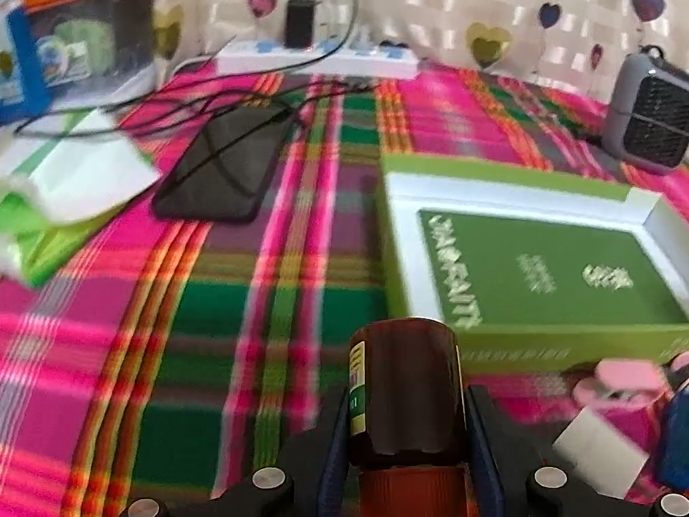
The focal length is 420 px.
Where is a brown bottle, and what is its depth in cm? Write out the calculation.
Position in the image: (408, 392)
Opposite edges: (349, 427), (465, 427)
Apparent size = 465 - 349 = 116 px
Real size ~ 2.9 cm
Depth = focal length * real size / apparent size = 420 * 2.9 / 116 = 10.5 cm
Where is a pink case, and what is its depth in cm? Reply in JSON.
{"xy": [618, 378], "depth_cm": 17.6}
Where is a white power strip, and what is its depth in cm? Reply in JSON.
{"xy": [377, 65], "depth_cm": 46.6}
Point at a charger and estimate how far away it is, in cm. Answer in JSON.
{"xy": [600, 450], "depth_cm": 15.1}
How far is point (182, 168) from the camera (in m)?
0.262
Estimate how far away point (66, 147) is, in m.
0.199
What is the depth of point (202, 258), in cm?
21.8
